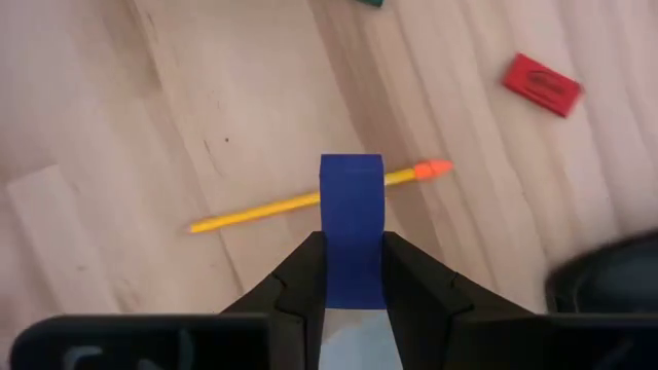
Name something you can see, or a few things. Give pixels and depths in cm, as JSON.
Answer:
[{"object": "blue eraser", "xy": [351, 206], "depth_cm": 10.2}, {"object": "yellow pencil", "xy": [298, 205], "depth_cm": 22.5}, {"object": "red eraser", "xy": [542, 82], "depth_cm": 20.6}]

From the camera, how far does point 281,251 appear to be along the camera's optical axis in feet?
0.765

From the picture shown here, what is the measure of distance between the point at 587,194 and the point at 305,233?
0.190 m

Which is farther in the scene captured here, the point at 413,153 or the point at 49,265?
the point at 49,265

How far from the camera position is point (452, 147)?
220 mm

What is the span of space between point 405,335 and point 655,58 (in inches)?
10.00

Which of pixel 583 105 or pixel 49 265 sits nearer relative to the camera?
pixel 583 105

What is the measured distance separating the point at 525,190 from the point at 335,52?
156 mm

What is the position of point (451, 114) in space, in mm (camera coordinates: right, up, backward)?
(82, 49, -218)

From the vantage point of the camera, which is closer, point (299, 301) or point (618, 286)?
point (299, 301)

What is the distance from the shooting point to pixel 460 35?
213 millimetres

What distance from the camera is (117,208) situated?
23.7 cm

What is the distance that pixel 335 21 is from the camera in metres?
0.216

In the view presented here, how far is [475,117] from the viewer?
0.217m

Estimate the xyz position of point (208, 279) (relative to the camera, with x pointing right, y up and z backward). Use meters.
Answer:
(-0.086, -0.065, -0.238)

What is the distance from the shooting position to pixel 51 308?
0.812 feet

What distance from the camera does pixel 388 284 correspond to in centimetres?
9.6

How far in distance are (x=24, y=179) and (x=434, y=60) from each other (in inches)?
11.82
